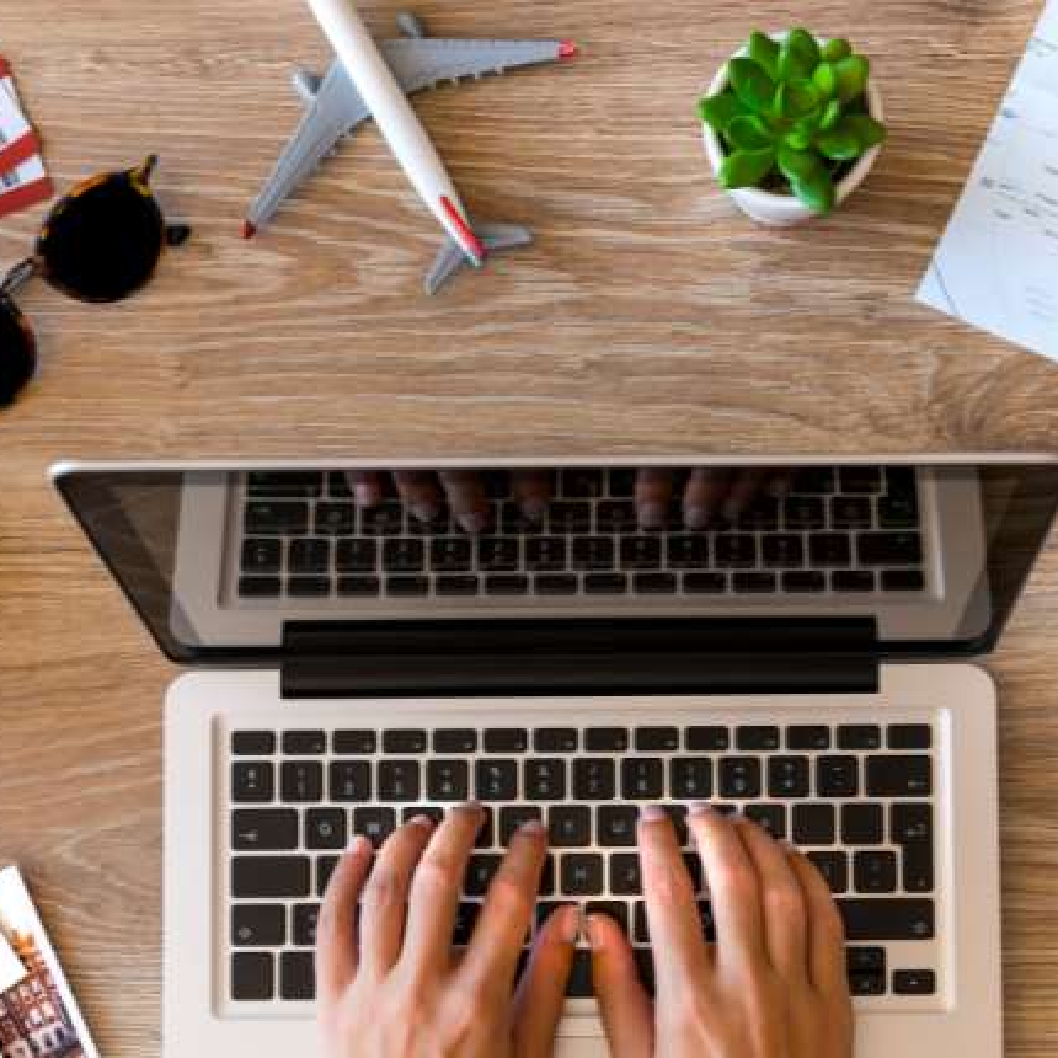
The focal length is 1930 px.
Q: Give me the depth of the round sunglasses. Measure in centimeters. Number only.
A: 75
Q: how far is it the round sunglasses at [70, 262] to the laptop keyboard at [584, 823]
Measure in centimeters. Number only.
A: 29
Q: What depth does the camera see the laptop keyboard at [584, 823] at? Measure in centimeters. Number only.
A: 73
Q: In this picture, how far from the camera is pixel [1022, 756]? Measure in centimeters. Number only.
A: 74
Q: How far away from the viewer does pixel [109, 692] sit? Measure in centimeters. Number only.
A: 75
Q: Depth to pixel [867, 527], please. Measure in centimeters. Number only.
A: 69
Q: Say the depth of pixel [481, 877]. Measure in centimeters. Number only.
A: 73
